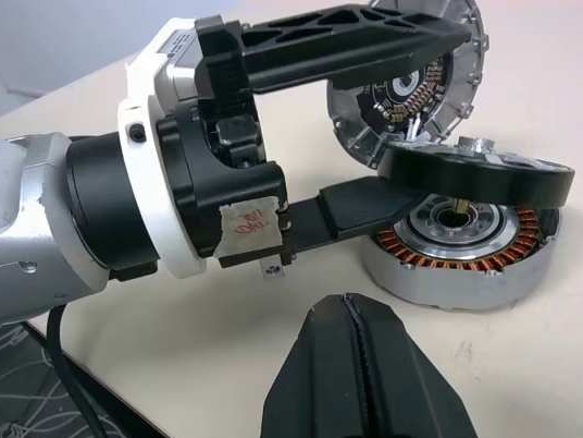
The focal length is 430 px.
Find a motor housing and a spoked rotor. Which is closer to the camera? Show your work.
Motor housing: pixel (462, 252), depth ≈ 19.0 cm
Spoked rotor: pixel (480, 179), depth ≈ 15.2 cm
Depths: 15.2 < 19.0
Closer: spoked rotor
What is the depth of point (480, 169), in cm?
15.1
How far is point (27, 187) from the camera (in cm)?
13.1
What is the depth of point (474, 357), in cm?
18.0
